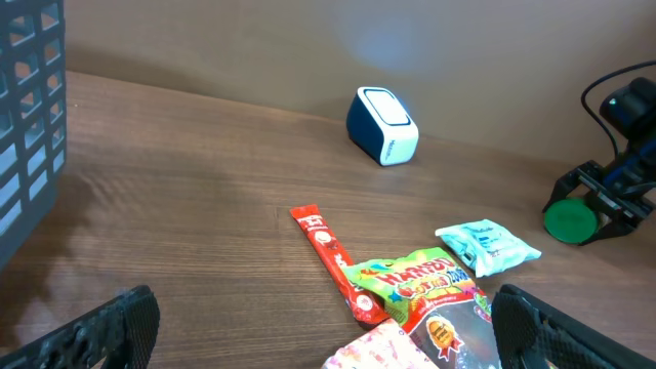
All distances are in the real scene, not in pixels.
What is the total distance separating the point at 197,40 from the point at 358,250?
411mm

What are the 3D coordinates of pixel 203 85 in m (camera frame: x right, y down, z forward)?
(-0.210, -0.170, 0.563)

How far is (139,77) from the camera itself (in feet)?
1.745

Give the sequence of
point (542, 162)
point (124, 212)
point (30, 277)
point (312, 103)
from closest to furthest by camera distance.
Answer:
point (30, 277)
point (124, 212)
point (312, 103)
point (542, 162)

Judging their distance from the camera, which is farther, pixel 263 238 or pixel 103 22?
pixel 103 22

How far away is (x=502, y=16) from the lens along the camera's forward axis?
0.597 meters

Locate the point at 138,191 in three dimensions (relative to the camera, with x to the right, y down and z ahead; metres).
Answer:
(-0.195, 0.005, 0.342)

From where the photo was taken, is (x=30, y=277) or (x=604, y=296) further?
(x=604, y=296)

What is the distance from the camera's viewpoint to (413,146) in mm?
558

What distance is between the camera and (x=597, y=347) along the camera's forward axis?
0.061 m

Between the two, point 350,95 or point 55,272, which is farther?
point 350,95

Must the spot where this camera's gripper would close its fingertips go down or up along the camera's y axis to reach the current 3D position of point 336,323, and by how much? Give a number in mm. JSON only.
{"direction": "down", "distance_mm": 83}

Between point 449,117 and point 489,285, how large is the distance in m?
0.424

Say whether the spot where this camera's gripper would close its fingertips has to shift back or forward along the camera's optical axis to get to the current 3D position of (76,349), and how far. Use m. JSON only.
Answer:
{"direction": "back", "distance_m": 0.029}

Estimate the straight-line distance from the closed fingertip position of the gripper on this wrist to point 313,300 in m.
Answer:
0.212

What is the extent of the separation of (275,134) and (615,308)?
51.9cm

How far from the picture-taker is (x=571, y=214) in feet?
1.642

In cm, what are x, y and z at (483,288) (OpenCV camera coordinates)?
(17.6, 11.6, 37.4)

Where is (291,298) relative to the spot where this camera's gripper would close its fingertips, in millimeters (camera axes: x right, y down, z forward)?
(-30, 65, 195)

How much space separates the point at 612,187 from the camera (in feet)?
1.500

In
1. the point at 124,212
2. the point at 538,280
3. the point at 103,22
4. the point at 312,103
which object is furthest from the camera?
the point at 312,103

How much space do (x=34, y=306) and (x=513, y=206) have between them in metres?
0.626

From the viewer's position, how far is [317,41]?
559mm

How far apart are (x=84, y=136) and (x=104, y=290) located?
0.227 m

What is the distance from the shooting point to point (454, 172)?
0.615 metres

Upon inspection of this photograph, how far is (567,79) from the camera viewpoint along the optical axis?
0.711 metres

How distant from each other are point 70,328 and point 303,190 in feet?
1.190
